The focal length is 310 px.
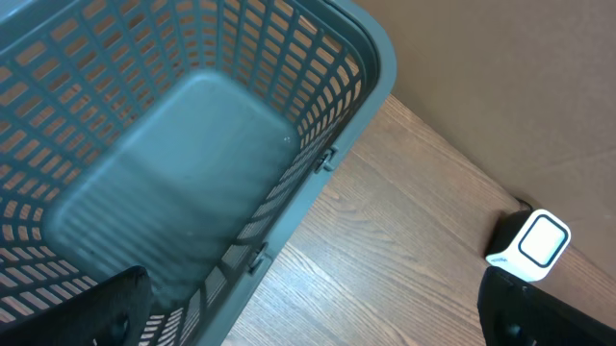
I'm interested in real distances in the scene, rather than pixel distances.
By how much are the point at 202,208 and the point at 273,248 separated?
27.5cm

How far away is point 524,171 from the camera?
0.611 m

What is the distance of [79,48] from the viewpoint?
0.320 meters

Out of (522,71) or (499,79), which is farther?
(499,79)

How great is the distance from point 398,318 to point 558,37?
488 mm

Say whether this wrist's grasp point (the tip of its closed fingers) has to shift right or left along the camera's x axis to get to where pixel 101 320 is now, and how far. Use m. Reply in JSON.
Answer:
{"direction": "left", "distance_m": 0.047}

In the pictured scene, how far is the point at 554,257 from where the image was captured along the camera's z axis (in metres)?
0.566

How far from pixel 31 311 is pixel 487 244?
0.699m

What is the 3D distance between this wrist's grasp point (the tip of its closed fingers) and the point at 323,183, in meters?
0.184

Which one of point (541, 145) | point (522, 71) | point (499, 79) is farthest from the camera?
point (541, 145)

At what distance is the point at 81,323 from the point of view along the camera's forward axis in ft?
0.213

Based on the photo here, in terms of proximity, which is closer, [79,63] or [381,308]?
[79,63]

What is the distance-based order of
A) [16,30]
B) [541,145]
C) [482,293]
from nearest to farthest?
1. [482,293]
2. [16,30]
3. [541,145]

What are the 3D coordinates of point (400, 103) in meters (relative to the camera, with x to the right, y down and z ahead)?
(0.194, -0.153, 0.665)

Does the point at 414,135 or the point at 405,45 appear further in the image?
the point at 414,135

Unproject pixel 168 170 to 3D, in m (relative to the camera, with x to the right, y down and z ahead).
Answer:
(-0.221, -0.007, 0.489)

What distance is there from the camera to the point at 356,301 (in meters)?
0.532

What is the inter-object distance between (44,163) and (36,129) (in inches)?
2.29

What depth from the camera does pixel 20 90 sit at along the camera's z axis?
30.0cm

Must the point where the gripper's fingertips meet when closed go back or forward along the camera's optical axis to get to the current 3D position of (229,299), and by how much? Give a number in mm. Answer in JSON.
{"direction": "forward", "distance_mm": 132}

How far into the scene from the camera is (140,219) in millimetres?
462

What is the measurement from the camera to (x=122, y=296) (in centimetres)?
7.9

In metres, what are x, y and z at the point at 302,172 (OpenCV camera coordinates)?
(-0.007, -0.002, 0.325)

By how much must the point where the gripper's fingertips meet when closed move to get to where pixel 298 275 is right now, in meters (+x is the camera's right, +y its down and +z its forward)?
(-0.017, 0.134, 0.424)

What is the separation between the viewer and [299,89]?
0.461 m

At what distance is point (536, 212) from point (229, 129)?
570mm

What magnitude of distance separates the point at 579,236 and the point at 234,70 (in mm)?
763
